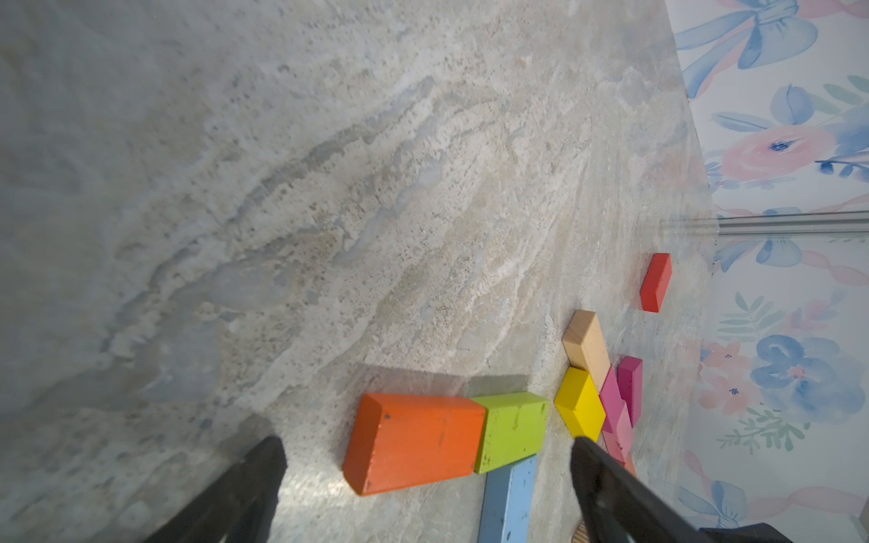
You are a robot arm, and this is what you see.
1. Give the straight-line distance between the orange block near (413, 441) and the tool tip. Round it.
2 centimetres
